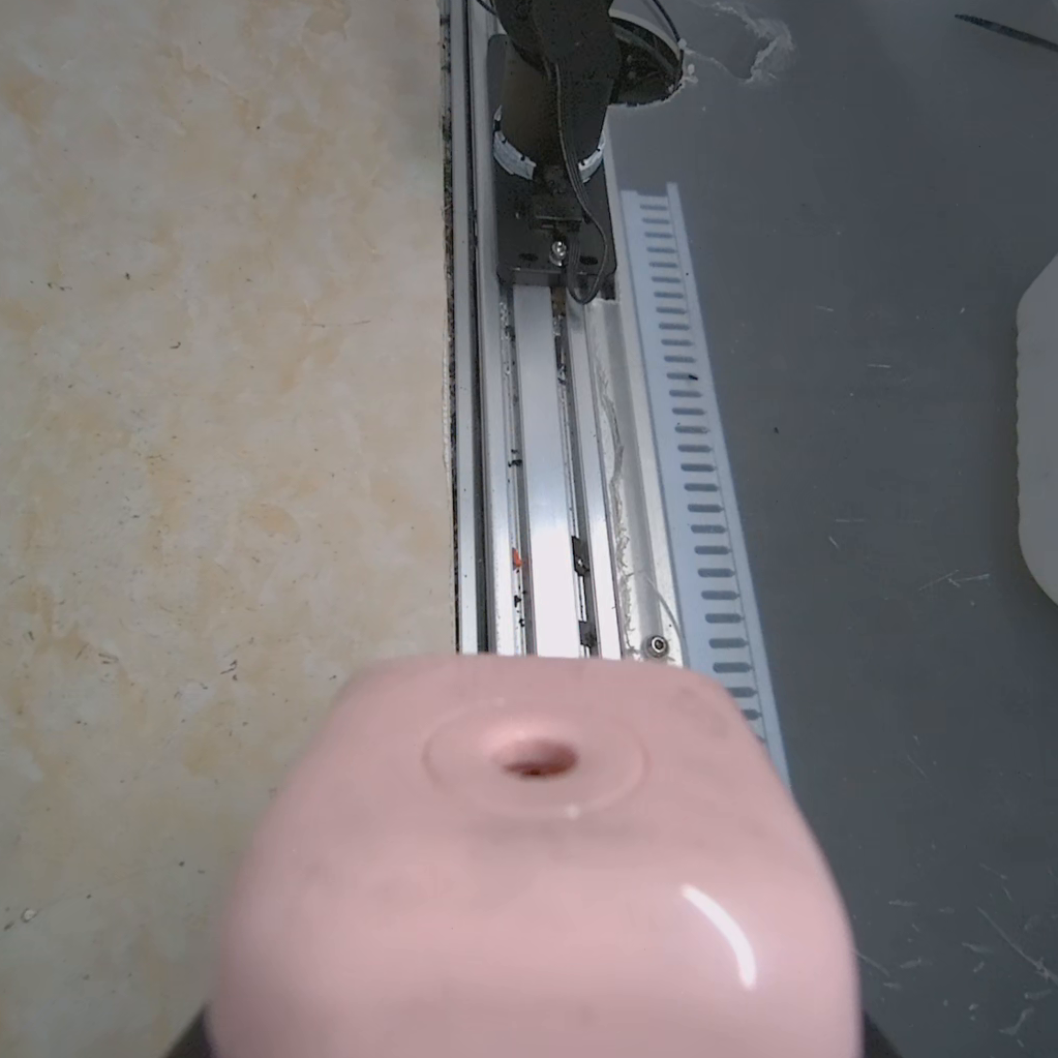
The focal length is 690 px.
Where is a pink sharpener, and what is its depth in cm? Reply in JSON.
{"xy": [534, 913], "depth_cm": 5.5}
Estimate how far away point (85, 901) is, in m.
0.253
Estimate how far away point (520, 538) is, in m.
0.338
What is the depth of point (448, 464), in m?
0.345
